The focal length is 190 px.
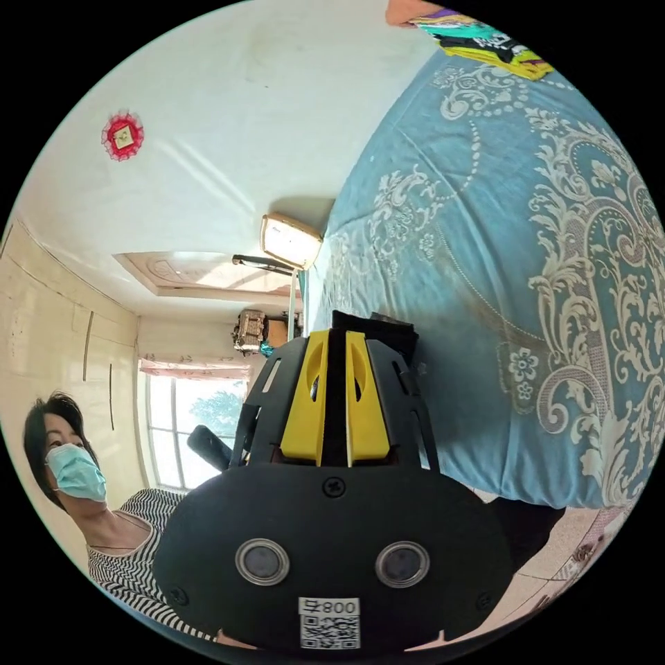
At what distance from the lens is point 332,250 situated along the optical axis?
3.145 feet

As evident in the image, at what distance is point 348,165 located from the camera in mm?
716

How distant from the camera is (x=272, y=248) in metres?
1.302

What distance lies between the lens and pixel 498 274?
0.723ft

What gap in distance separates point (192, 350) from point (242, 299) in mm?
1762

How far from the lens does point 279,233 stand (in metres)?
1.145

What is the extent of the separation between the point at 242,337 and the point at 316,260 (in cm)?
207.0

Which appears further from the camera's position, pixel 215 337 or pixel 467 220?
pixel 215 337

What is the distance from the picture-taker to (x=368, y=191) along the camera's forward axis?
59.9 cm

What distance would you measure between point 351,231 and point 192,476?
5.441 m

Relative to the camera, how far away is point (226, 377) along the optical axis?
341.5cm

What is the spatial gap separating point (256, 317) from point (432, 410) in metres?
2.964

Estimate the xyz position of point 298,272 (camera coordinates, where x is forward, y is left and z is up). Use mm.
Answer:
(1570, 310, 564)

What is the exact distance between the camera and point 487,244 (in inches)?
9.14

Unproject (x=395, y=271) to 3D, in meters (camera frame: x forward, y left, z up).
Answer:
(0.477, -0.157, 0.176)

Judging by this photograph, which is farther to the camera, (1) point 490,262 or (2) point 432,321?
(2) point 432,321

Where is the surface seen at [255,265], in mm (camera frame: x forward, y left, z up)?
(1633, 734, 679)

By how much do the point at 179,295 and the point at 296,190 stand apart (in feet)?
7.931

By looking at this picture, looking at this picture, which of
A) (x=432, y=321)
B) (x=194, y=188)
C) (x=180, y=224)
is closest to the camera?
(x=432, y=321)

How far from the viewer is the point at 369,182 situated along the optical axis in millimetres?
587

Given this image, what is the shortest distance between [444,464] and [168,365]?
4.418 m

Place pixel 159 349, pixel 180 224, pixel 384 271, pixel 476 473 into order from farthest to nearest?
pixel 159 349 → pixel 180 224 → pixel 384 271 → pixel 476 473

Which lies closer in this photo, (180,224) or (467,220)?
(467,220)
